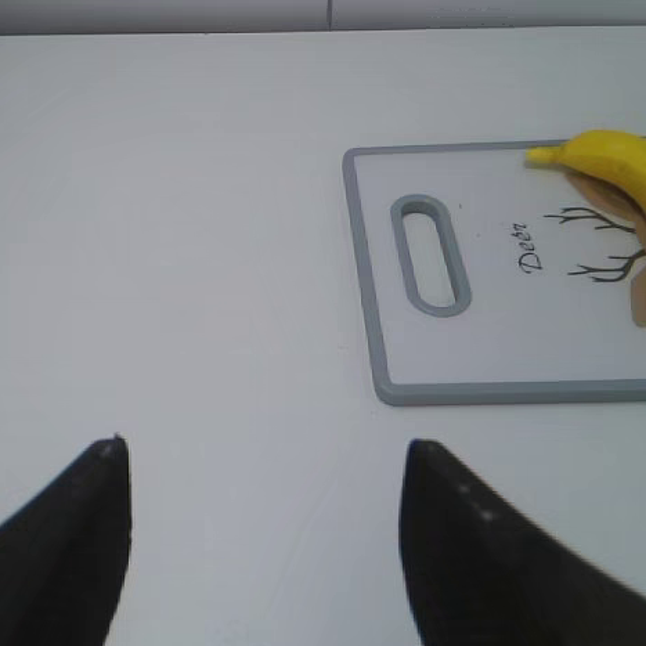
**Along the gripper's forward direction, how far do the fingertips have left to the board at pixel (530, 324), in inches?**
11.3

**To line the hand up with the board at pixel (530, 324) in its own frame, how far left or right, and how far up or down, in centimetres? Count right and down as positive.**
[+16.5, +8.0]

